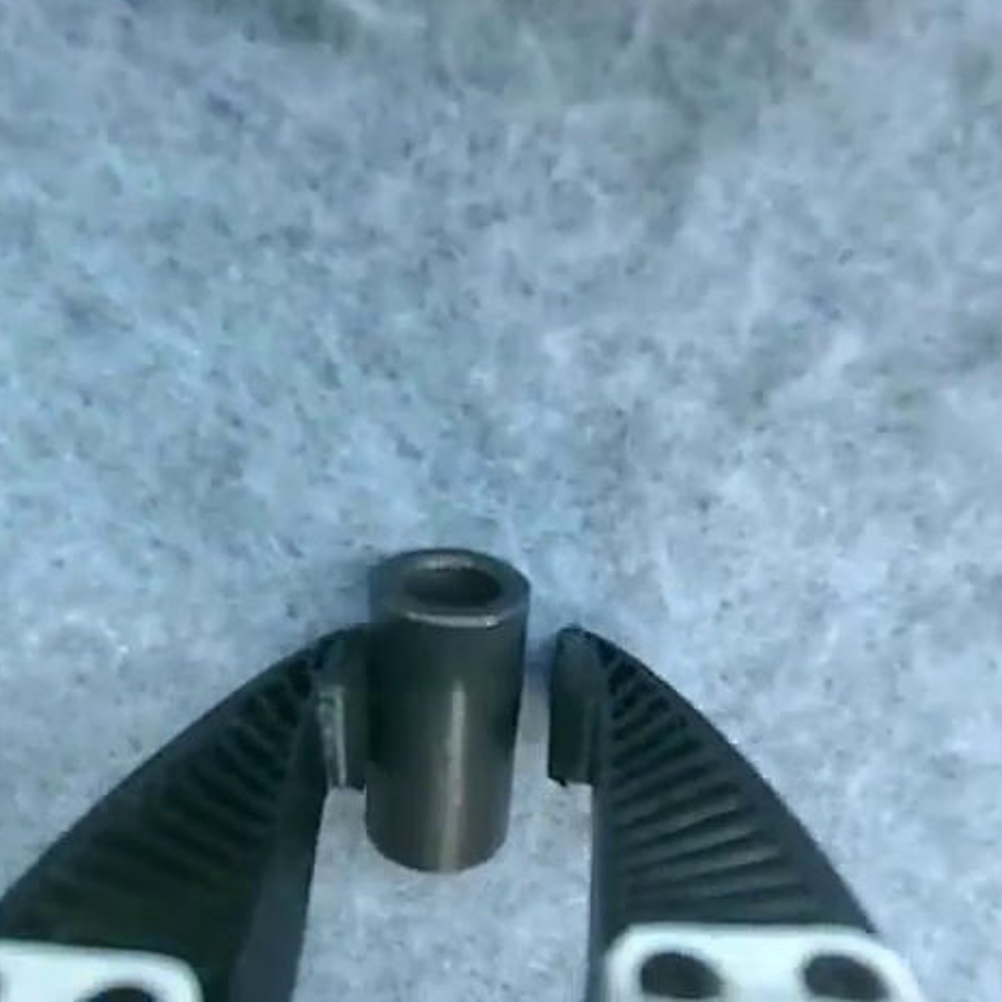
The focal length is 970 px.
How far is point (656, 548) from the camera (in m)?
0.113
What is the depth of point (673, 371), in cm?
10.6
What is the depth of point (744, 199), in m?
0.100
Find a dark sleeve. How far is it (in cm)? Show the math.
Position in the image: (447, 742)
Edge pixels: (399, 862), (434, 549)
Span in pixels = √((434 - 399)² + (862 - 549)²) = 315 px
Physical span ≈ 3.7 cm
Distance from the camera = focal length · physical span / span in pixels = 970 · 3.7 / 315 = 11.4 cm
